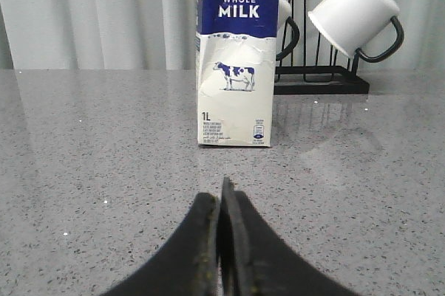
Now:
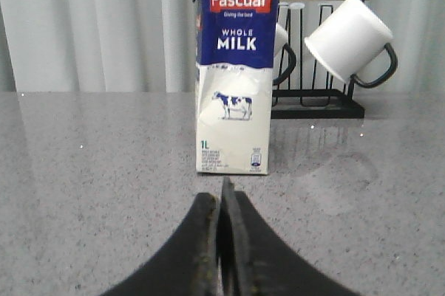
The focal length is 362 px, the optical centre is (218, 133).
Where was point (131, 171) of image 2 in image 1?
[132, 144]
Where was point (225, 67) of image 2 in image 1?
[227, 36]
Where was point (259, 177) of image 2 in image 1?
[261, 149]
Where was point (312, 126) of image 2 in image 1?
[315, 101]
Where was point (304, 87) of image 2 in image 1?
[307, 64]
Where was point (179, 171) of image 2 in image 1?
[180, 144]
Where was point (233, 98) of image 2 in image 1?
[235, 68]
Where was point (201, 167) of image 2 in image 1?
[202, 139]
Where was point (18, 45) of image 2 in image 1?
[15, 21]
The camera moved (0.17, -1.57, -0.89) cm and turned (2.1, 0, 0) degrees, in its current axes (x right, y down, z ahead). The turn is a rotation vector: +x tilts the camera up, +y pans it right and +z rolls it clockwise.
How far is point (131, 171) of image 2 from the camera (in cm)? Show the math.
In image 1: (132, 144)
Lens distortion: small
Corrected for the turn = (132, 144) rotated by (-2.1, 0, 0) degrees = (132, 157)
Parallax in y = 157 - 171 = -14 px
Pixels from centre = 157 - 133 = 24 px
Depth = (focal length * move down - pixels from centre * move ahead) / parallax = (362 * (-1.57) - 24 * (-0.89)) / (-14) = (-568.34 - (-21.36)) / (-14) = -546.98 / (-14) = 39.1 cm
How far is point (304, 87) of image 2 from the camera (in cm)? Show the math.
In image 1: (307, 64)
Lens distortion: small
Corrected for the turn = (307, 64) rotated by (-2.1, 0, 0) degrees = (306, 78)
Parallax in y = 78 - 87 = -9 px, too small to triangulate
Depth ≈ 71.6 cm
